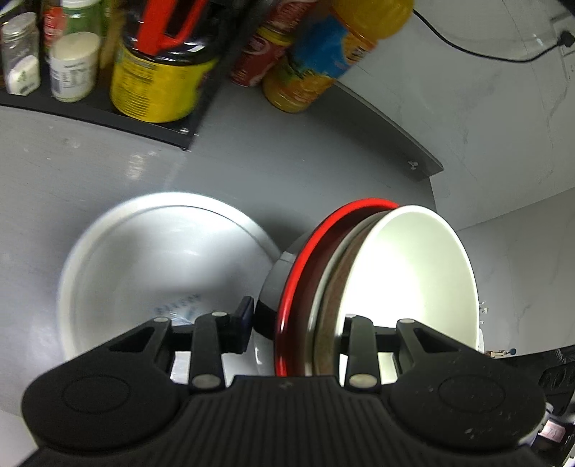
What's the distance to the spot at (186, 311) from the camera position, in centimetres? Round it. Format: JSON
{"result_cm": 21}
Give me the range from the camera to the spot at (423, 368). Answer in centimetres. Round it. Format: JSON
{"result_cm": 6}
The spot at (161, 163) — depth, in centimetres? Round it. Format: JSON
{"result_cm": 24}
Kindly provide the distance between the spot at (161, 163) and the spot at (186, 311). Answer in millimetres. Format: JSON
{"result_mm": 146}
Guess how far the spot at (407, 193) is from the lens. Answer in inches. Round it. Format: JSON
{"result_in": 20}
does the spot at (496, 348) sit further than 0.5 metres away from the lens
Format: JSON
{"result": true}
